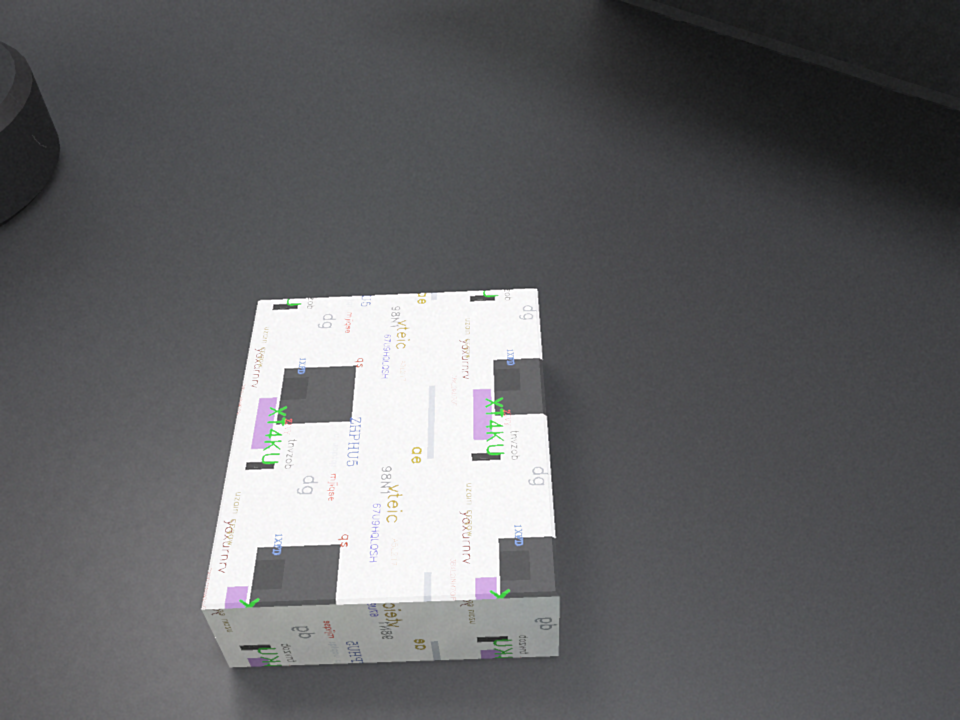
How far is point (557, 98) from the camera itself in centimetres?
38.1

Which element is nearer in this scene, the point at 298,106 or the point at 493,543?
the point at 493,543

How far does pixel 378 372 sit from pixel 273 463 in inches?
1.38

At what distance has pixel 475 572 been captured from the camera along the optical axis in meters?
0.218

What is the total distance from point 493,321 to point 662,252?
80 millimetres

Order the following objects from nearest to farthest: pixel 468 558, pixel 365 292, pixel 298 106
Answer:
pixel 468 558
pixel 365 292
pixel 298 106

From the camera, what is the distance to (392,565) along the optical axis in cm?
22.0

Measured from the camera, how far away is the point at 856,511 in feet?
0.839

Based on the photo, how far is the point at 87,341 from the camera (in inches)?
12.11

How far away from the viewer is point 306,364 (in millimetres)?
260

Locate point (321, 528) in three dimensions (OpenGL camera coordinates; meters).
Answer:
(-0.034, -0.036, -0.227)

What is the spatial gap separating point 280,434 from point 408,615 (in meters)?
0.055

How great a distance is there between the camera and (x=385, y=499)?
0.231 metres

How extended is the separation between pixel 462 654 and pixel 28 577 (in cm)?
10.8

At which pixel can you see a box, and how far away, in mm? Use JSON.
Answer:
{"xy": [388, 485], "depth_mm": 234}

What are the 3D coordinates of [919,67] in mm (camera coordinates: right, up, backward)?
(148, 98, -353)

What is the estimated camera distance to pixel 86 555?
0.257 meters

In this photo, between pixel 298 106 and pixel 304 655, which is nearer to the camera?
pixel 304 655
